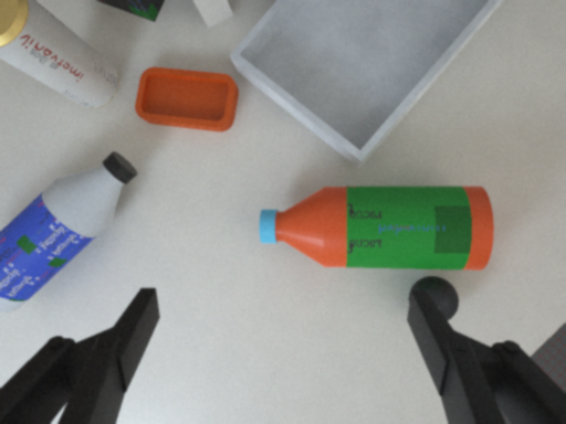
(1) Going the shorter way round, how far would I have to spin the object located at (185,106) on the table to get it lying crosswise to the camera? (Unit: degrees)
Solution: 9 deg
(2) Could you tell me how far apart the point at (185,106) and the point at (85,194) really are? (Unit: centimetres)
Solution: 12.6 centimetres
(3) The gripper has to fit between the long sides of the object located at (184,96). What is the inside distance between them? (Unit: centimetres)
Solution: 4.1 centimetres
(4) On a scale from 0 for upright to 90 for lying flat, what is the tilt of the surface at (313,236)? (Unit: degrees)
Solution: 53 deg
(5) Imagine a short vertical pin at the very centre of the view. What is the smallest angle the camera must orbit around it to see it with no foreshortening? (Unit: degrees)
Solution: 81 deg
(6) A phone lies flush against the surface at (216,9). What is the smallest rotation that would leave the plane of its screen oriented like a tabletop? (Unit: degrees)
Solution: 90 deg
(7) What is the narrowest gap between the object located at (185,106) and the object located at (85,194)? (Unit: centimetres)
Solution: 4.2 centimetres
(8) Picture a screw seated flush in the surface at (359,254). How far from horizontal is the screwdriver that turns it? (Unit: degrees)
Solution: 46 deg
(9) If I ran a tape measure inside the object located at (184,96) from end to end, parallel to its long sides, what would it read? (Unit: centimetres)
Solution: 8.6 centimetres
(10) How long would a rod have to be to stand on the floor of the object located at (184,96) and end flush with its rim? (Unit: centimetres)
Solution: 0.9 centimetres
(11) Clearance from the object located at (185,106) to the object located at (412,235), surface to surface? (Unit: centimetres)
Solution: 9.4 centimetres
